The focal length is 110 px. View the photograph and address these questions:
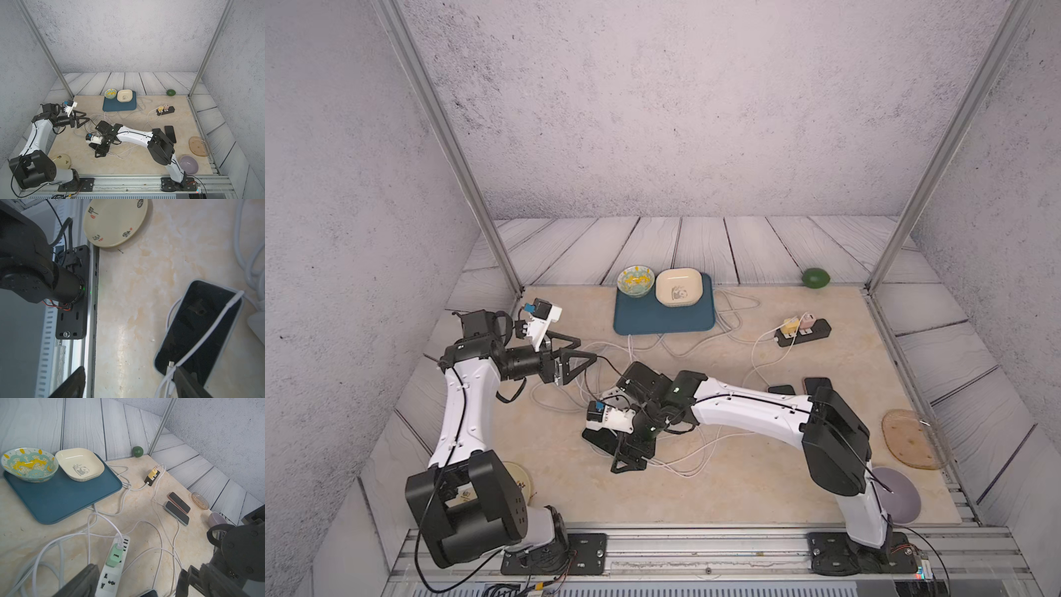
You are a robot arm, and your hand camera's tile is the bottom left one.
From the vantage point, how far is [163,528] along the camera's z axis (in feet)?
1.49

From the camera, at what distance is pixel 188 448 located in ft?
2.67

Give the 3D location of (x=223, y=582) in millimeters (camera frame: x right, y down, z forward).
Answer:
(56, 49, 60)

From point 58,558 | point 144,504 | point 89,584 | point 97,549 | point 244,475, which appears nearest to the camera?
point 89,584

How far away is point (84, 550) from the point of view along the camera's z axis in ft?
1.03

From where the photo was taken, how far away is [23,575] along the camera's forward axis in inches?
9.87

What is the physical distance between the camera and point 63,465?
42.6 centimetres

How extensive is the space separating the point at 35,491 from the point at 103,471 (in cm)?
21.1

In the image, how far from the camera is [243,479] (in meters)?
0.69

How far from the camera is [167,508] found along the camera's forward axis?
529 mm

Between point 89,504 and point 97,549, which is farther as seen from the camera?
point 89,504

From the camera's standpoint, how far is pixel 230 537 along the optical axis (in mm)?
124

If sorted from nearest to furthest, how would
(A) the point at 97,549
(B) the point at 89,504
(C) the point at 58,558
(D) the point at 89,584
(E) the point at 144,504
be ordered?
(D) the point at 89,584
(C) the point at 58,558
(A) the point at 97,549
(B) the point at 89,504
(E) the point at 144,504

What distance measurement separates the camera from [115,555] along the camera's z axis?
26.2 centimetres

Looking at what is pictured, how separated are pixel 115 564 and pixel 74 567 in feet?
0.34

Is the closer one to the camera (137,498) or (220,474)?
(137,498)

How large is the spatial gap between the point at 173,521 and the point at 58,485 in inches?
18.40

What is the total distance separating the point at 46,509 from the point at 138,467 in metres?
0.49

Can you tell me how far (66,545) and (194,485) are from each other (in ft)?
2.68

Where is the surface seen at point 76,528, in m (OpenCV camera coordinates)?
(-0.161, 0.086, 0.343)

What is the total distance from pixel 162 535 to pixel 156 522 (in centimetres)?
5.8

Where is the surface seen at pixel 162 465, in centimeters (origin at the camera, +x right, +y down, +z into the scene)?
(22.8, -21.9, 81.8)
